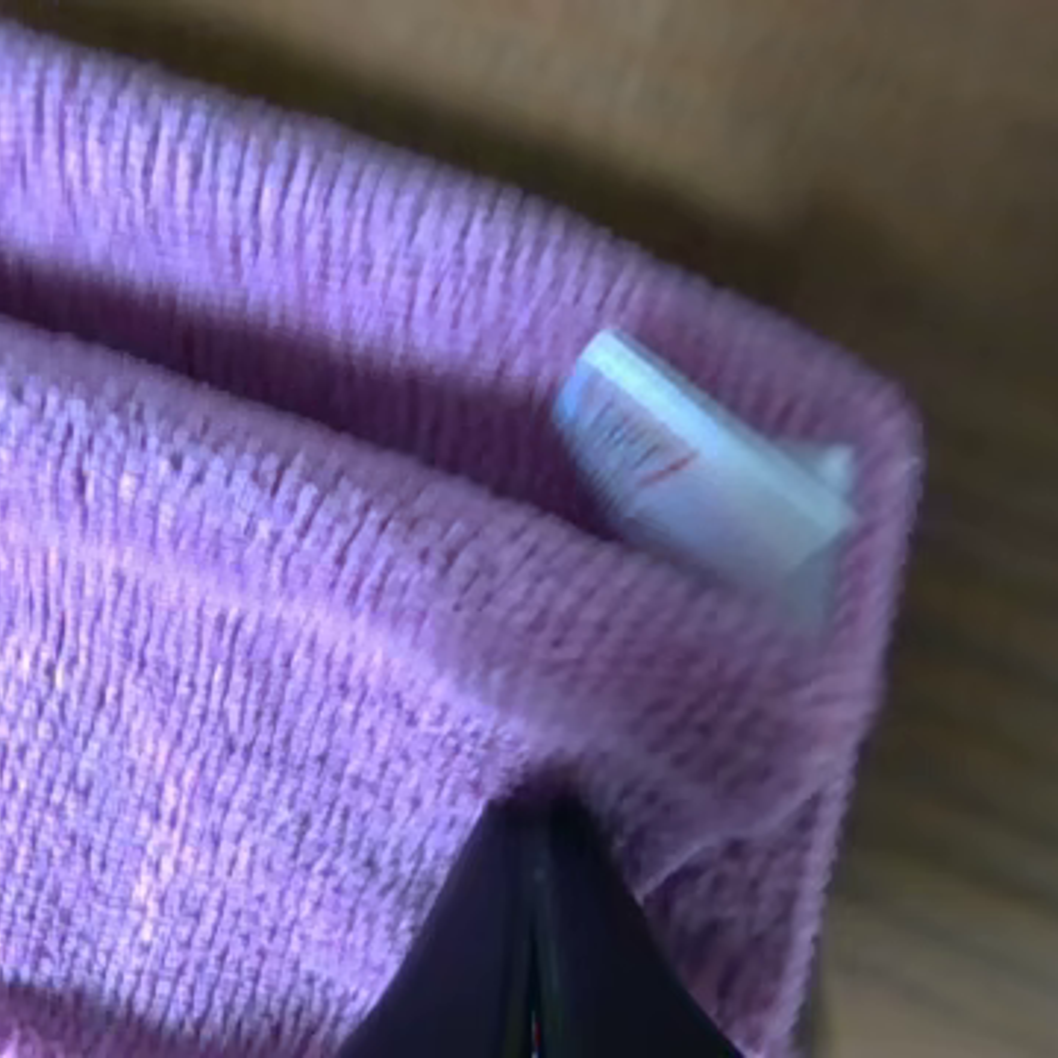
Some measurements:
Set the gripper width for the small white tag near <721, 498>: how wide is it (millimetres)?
approx. 13 millimetres
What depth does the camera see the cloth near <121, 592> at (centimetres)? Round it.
approx. 9 centimetres
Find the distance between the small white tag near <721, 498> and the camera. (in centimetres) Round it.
approx. 8 centimetres
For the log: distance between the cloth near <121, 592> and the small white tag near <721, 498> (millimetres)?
approx. 59 millimetres
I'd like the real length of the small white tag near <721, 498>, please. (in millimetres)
approx. 27 millimetres
